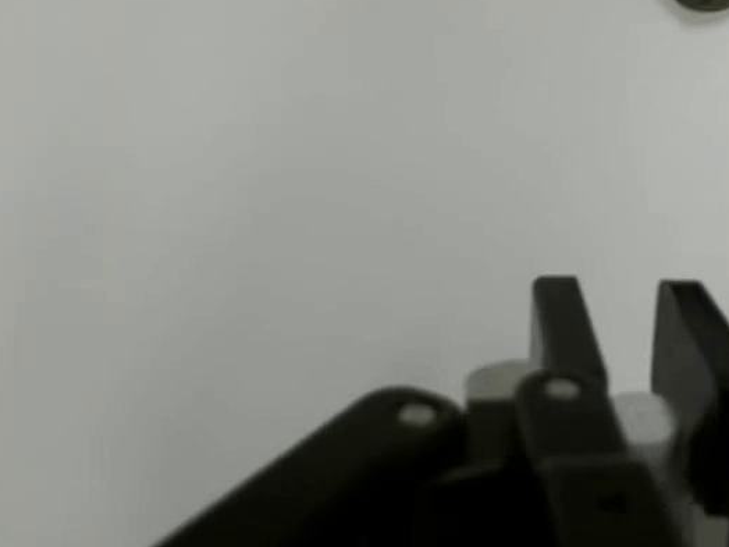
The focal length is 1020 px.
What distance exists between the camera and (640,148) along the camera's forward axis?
0.281 m

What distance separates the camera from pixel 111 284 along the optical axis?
27.9 cm

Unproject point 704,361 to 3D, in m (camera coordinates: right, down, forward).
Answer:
(0.048, 0.012, 0.143)

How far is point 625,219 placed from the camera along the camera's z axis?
0.274 m

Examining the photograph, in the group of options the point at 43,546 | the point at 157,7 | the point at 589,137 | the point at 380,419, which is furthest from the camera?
the point at 157,7

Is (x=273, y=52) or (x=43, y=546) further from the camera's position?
(x=273, y=52)

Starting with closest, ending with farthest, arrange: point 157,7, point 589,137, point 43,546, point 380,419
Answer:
point 380,419
point 43,546
point 589,137
point 157,7

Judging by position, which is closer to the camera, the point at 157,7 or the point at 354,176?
the point at 354,176

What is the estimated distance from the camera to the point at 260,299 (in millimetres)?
274

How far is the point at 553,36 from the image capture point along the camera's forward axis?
11.59 inches

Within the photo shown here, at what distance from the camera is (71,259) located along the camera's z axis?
0.282 m

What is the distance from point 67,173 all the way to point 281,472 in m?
0.199

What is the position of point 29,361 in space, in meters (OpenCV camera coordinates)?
(-0.086, 0.022, 0.273)

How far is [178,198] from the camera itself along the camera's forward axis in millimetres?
286

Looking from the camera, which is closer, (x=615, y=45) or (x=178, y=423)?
(x=178, y=423)

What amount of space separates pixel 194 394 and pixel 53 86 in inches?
4.02

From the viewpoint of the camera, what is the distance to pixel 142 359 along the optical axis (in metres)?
0.271

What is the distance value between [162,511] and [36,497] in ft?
0.103

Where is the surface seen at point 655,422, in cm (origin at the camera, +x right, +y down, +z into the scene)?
(4.1, 2.1, 14.0)

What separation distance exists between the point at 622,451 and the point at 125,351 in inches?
7.15

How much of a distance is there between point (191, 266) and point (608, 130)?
122 mm

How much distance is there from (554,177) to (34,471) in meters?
0.155

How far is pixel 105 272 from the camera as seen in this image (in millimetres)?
280
